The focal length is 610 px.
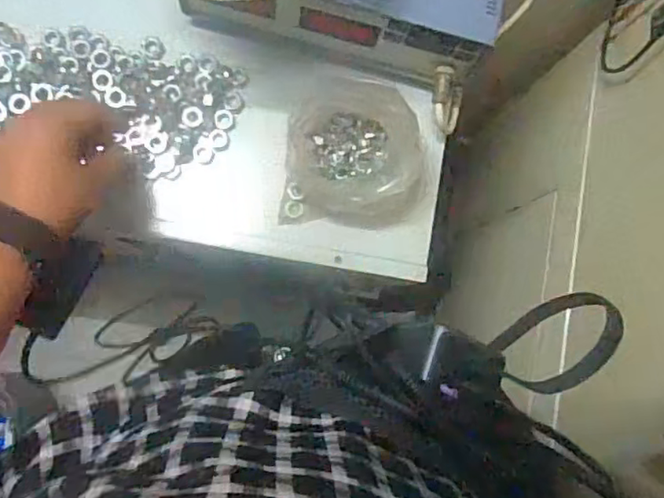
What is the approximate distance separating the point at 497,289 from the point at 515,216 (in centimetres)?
11.5

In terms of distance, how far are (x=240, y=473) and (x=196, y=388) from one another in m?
0.156

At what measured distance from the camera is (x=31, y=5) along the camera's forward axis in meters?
0.582

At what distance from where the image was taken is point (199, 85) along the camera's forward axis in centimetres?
53.8

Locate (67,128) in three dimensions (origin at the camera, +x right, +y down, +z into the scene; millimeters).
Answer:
(-180, -82, 420)

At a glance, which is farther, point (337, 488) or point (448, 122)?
point (448, 122)

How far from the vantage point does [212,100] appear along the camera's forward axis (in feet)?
1.756

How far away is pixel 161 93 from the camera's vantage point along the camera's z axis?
0.529 meters

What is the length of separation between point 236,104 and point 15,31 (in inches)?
7.78

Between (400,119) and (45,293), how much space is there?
292 millimetres

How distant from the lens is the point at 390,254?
1.823ft

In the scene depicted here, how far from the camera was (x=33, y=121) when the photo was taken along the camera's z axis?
15.65 inches

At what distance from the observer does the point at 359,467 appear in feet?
0.906

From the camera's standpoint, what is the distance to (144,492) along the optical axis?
8.51 inches

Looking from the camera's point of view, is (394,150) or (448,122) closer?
(394,150)

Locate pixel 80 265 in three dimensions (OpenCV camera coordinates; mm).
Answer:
(-179, 12, 437)

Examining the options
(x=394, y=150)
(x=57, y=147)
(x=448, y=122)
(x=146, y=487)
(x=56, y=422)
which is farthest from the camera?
(x=448, y=122)

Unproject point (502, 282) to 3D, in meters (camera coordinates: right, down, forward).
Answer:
(0.261, 0.051, 0.933)

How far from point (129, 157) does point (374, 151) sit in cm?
20.6

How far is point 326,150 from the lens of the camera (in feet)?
1.753

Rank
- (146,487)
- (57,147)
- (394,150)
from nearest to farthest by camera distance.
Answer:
(146,487) < (57,147) < (394,150)

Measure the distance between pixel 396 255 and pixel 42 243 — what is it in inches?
11.48
